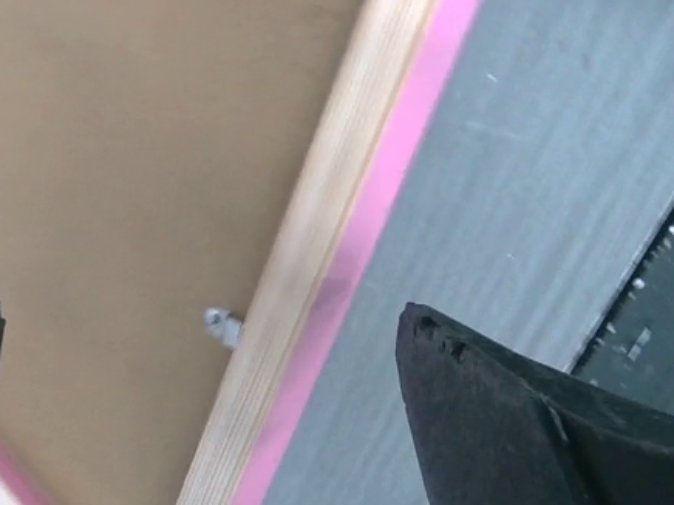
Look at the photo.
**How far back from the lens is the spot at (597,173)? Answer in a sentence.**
From where the picture was taken, the spot at (597,173) is about 35.7 centimetres away.

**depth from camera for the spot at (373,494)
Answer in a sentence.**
In this image, the depth of the spot at (373,494) is roughly 42.4 centimetres.

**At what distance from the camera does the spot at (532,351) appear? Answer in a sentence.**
From the viewpoint of this photo, the spot at (532,351) is 39.1 centimetres away.

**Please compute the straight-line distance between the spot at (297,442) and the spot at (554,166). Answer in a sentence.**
The segment joining the spot at (297,442) and the spot at (554,166) has a length of 21.2 centimetres.

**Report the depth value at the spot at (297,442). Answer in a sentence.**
Seen from the camera, the spot at (297,442) lies at a depth of 41.0 centimetres.

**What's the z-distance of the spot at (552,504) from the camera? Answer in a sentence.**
The spot at (552,504) has a depth from the camera of 9.0 centimetres.

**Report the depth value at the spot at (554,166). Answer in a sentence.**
The distance between the lens and the spot at (554,166) is 35.5 centimetres.

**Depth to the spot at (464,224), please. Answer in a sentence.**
In camera coordinates, the spot at (464,224) has a depth of 36.4 centimetres.

